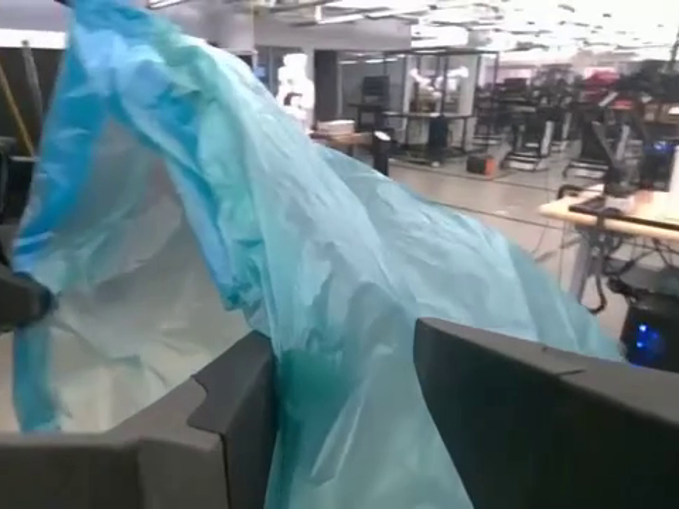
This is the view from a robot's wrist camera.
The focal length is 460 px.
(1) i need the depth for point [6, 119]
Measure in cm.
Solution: Its depth is about 350.9 cm.
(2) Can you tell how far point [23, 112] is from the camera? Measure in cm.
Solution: Close to 357.3 cm.
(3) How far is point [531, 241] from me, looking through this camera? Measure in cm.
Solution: It's roughly 412.4 cm from the lens.
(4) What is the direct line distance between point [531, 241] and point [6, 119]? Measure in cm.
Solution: They're about 453.0 cm apart.
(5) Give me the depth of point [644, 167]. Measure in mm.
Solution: 2219 mm.
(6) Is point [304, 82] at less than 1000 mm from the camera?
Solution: no
